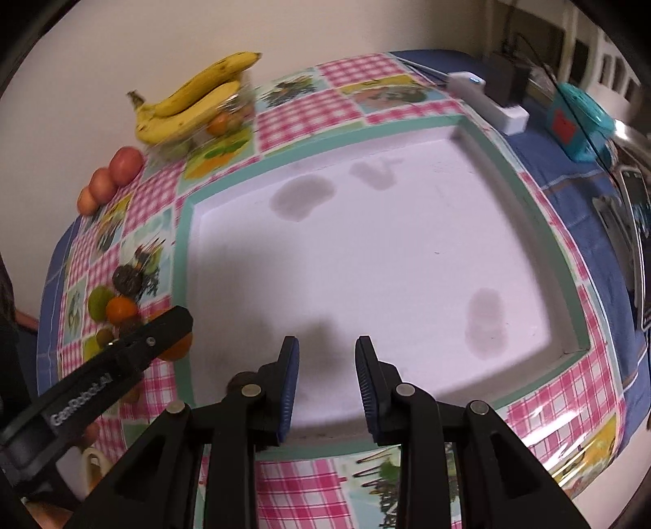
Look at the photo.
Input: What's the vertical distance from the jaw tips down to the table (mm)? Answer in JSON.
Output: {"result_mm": 33}
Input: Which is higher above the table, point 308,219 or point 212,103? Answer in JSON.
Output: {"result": "point 212,103"}
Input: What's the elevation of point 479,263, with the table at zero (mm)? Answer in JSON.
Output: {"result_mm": 0}
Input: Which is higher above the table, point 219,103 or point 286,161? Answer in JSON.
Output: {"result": "point 219,103"}
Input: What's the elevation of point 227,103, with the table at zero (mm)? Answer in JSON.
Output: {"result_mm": 39}
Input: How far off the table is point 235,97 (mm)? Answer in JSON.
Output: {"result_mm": 39}
